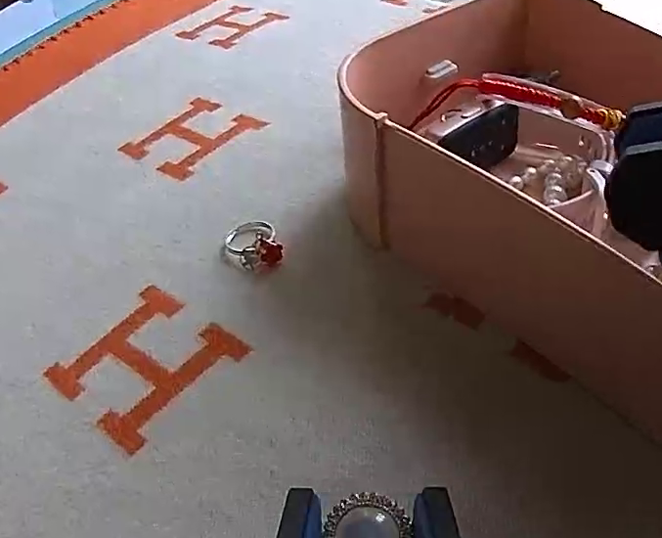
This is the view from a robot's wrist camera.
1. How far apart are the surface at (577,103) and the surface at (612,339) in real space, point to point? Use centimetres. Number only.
8
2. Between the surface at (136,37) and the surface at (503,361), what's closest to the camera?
surface at (503,361)
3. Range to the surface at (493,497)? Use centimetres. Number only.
13
